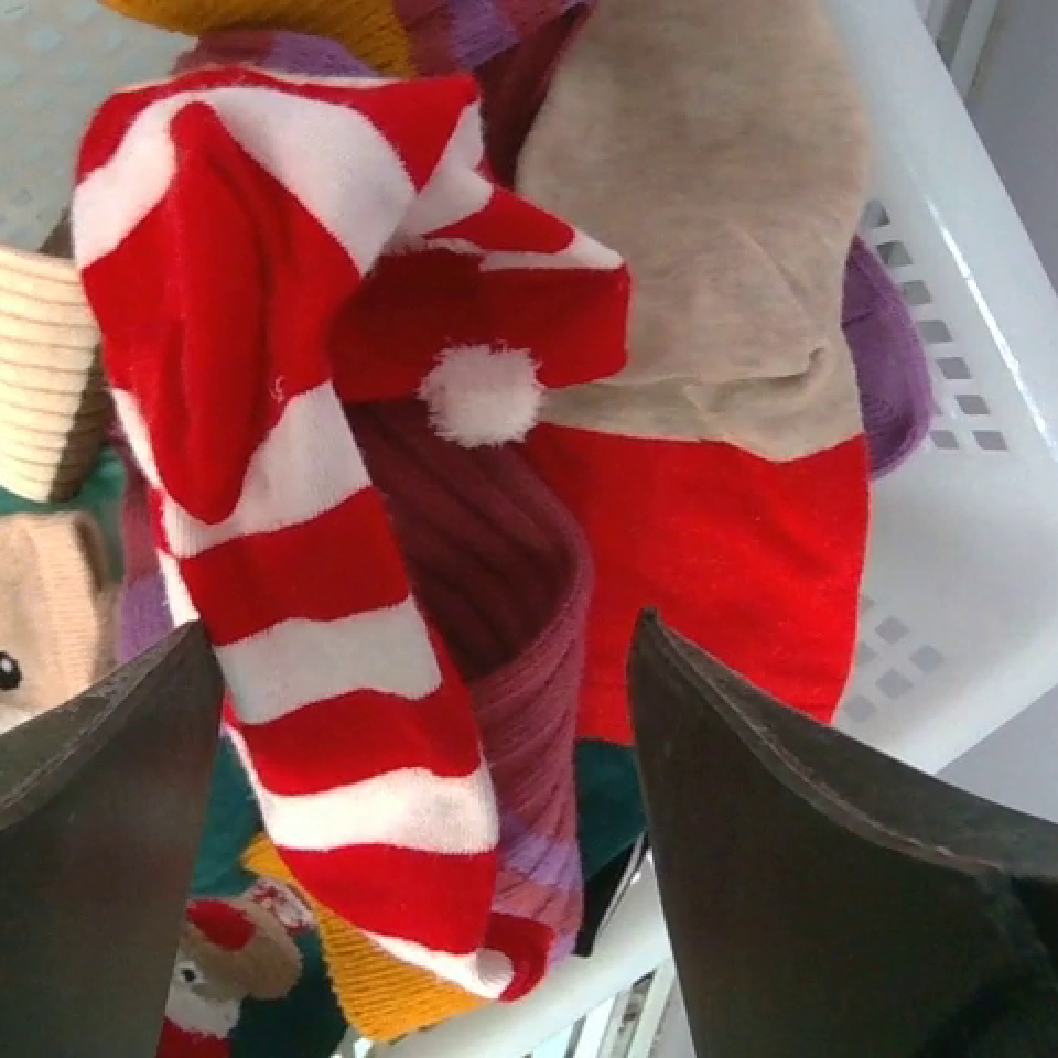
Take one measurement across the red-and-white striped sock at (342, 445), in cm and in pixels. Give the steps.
Real size ≈ 12.2 cm
Endpoints: (325, 904), (356, 82)
Apparent size = √((356 − 325)² + (904 − 82)²) = 823 px
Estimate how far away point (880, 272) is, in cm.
20.5
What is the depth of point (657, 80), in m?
0.175
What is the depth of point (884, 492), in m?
0.256
